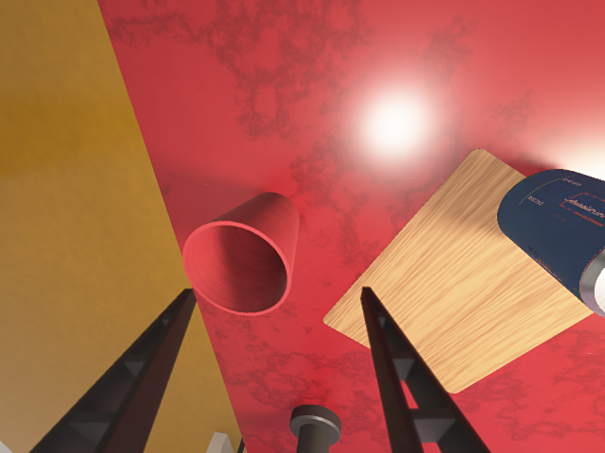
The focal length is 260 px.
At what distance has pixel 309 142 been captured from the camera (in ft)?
0.822

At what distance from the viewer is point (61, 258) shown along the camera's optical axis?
151.4cm

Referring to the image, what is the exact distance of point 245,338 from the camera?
394mm

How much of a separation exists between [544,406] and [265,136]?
507 millimetres

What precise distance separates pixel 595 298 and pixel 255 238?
0.273 meters

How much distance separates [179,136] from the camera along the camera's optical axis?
0.888 ft

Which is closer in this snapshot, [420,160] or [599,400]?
[420,160]

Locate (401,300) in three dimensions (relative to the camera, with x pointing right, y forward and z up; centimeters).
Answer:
(12.1, 31.3, -9.1)

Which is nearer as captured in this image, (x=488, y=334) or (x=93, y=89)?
(x=488, y=334)

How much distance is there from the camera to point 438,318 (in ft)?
1.033

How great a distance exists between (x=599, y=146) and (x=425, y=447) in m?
0.501

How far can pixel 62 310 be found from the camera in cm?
174.3

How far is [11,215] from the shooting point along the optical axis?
1431 millimetres

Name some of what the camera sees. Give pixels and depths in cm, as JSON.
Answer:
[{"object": "can", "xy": [561, 229], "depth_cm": 17.2}, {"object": "cup", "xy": [244, 256], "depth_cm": 27.0}]

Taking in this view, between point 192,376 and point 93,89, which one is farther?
point 192,376

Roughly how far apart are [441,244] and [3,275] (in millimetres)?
2569

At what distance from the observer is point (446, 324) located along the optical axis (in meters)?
0.316

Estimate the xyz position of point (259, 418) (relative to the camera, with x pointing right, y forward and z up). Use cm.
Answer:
(-8.2, 48.9, -36.8)
